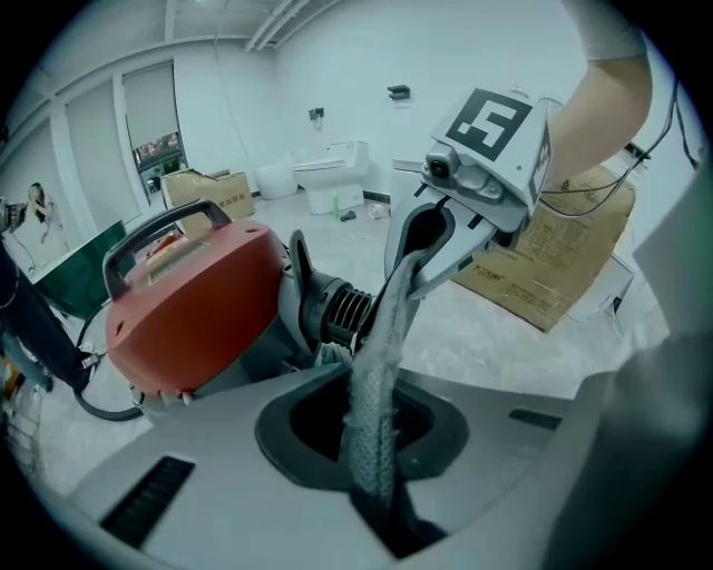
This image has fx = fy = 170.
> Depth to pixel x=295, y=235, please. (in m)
0.114 m
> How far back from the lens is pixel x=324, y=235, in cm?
112.5 cm
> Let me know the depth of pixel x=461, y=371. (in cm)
43.6 cm
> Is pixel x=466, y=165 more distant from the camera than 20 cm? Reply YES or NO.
NO
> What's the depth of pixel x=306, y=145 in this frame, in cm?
195.0 cm
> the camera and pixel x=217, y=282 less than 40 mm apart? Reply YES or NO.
NO
